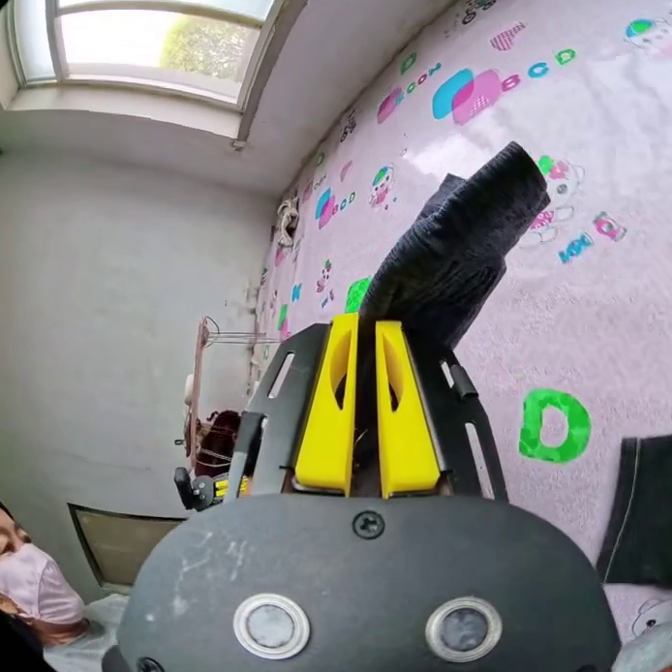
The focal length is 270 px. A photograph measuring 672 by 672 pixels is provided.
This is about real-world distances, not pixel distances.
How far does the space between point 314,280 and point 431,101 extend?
785 mm

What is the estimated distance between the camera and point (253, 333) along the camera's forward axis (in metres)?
2.164

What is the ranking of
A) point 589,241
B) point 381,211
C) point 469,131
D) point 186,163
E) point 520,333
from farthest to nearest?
point 186,163, point 381,211, point 469,131, point 520,333, point 589,241

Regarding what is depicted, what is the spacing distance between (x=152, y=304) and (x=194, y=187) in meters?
0.971

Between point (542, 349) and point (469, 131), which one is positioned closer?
point (542, 349)

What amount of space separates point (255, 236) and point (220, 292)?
549 mm

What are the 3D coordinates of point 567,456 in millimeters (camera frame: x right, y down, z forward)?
(287, 163, 246)

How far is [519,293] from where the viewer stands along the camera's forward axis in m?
0.338

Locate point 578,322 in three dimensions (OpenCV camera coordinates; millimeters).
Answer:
(304, -10, 255)

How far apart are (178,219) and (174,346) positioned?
96.5 cm

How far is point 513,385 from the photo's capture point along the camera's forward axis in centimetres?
33.5

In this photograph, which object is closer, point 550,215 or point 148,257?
point 550,215

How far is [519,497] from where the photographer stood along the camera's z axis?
0.293 meters

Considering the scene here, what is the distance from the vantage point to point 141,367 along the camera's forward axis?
1.761 metres

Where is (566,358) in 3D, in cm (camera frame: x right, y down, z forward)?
(29.2, 3.6, 26.7)

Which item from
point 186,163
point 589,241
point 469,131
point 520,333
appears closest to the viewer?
point 589,241

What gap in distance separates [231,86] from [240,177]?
716 mm

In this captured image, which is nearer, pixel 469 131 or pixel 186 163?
pixel 469 131

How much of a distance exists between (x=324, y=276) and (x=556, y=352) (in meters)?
0.849

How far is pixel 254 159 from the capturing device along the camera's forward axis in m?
1.606

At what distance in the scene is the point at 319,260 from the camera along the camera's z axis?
1.099 metres

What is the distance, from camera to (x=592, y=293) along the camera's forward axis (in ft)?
0.785

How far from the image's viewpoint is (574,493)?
0.742 feet
